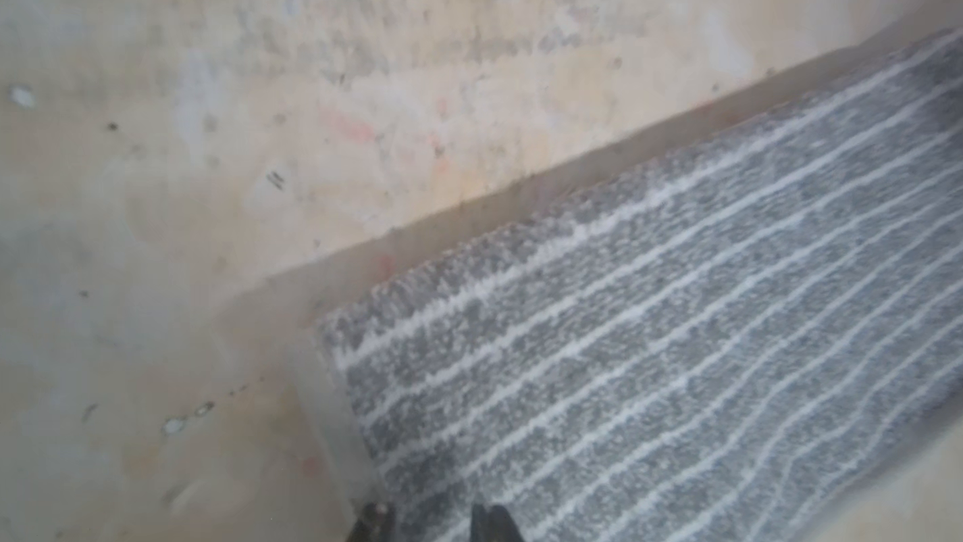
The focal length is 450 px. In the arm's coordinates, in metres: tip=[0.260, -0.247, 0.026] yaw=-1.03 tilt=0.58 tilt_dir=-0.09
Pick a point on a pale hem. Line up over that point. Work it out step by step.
Pale hem: at (340, 447)
Spot straight below the gripper: (403, 489)
Gap right in the image ≈ -0.014 m
Gap up in the image ≈ 0.010 m
Image right, in the arm's axes = (cos(yaw), sin(yaw)) = (cos(-1.03), sin(-1.03)) = (0.515, -0.857)
Image up, in the arm's axes = (-sin(yaw), cos(yaw)) = (0.857, 0.515)
Move = gap right · image right + gap up · image up = -0.014 · (0.515, -0.857) + 0.010 · (0.857, 0.515) = (0.001, 0.017) m
New position = tip + move = (0.260, -0.247) + (0.001, 0.017) = (0.261, -0.230) m
Length of the move = √(0.001² + 0.017²) = 0.017 m
Lined up before the move (within 0.02 m)? 0.017 < 0.02, so yes
